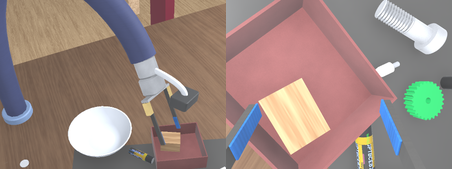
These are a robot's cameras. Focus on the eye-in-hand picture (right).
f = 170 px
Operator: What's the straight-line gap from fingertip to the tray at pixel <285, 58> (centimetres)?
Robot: 7.6 centimetres
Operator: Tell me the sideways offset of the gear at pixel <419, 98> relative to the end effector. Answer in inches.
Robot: right 4.1 inches
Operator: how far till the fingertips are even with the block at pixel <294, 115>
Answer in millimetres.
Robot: 15 millimetres
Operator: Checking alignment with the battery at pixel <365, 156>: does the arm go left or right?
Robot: right
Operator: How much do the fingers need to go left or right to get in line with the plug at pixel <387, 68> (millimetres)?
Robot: right 67 millimetres
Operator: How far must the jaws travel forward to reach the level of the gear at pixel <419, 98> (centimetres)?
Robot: 6.5 centimetres
